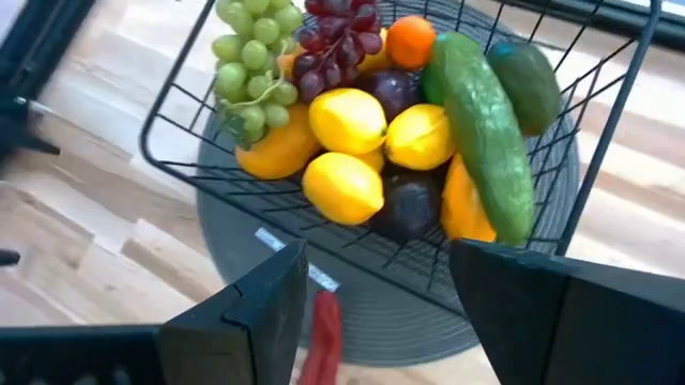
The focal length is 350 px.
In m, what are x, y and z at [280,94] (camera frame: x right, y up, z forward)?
(-0.053, 0.077, 0.271)

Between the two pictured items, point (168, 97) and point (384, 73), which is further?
point (168, 97)

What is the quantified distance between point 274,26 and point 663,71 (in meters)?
0.342

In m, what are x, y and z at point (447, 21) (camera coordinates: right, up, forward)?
(0.101, 0.176, 0.353)

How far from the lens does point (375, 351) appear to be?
31.3 centimetres

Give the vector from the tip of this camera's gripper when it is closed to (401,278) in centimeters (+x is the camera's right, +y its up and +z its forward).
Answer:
(3.8, -5.9, 21.1)

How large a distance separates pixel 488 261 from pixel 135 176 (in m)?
0.419

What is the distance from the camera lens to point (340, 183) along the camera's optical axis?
0.254 m

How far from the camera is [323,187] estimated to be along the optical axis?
0.258 metres

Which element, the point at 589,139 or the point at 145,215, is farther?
the point at 145,215

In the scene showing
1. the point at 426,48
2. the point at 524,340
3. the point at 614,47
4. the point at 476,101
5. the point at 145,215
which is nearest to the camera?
the point at 524,340

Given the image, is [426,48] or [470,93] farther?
[426,48]

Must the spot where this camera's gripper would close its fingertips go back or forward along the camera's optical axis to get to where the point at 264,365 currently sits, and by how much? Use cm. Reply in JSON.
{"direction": "back", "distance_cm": 4.4}

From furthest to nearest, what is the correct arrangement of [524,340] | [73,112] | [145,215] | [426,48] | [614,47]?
[73,112] > [145,215] > [614,47] > [426,48] > [524,340]

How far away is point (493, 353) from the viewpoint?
0.082m

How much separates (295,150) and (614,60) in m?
0.305

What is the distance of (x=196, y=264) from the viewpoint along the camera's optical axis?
1.184ft

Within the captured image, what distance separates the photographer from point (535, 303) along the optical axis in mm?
65

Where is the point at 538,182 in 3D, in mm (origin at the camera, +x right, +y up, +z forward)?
(171, 11, 312)

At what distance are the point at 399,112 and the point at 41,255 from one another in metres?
0.436

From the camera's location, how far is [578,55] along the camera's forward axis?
325mm

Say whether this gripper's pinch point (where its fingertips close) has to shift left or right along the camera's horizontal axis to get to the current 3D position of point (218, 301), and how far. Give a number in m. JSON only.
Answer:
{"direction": "left", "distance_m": 0.036}

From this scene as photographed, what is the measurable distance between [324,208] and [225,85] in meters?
0.116

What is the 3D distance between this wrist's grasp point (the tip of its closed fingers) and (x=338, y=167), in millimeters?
157

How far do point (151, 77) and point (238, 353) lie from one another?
0.455 metres

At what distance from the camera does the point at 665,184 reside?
0.974 ft

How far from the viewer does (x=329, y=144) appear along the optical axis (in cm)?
28.1
